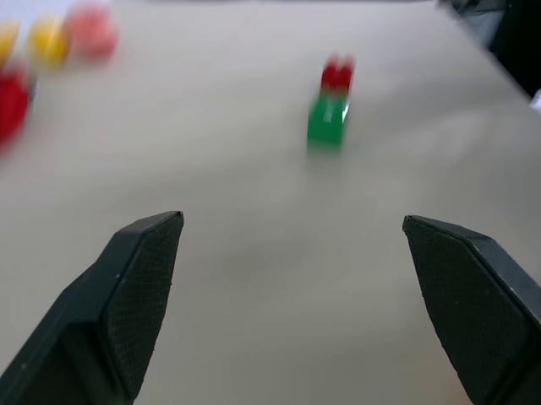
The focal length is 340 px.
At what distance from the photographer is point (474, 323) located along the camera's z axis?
6.8cm

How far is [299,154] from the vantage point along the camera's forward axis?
27.1 centimetres

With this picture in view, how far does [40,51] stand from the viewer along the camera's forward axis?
14.22 inches

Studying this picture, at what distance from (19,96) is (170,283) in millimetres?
324

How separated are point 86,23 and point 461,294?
18.09 inches

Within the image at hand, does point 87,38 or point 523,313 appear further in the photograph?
point 87,38

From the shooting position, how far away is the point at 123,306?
2.46 inches

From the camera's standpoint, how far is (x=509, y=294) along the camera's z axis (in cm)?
6.1

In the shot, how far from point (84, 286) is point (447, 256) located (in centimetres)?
7.8

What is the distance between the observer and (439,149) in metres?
0.269

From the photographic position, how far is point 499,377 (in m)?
0.062

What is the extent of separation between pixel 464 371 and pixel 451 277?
20 millimetres

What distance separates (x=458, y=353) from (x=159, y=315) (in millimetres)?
69

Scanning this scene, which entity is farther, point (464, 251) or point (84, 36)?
point (84, 36)

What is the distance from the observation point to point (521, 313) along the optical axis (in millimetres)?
58

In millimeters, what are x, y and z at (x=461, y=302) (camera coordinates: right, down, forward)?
(42, 22, 73)

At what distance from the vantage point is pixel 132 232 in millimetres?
75

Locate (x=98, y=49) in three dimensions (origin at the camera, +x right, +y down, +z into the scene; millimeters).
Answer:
(-201, -181, 385)

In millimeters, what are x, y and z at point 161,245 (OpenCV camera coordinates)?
(-27, 10, 82)

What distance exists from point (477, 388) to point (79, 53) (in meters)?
0.468
